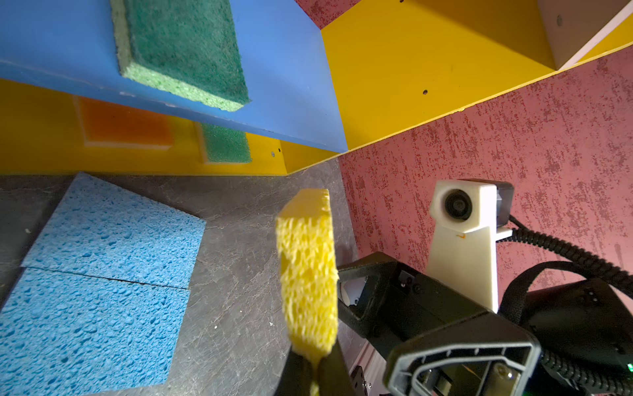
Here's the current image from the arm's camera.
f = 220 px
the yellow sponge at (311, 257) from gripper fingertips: 1.8 inches.
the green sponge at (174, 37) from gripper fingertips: 6.2 inches.
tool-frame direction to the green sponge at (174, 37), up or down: Up.
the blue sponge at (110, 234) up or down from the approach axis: Down.
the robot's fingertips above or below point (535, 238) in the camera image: Below.
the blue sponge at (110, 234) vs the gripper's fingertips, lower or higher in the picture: Higher.
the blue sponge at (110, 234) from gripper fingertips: 8.2 inches.
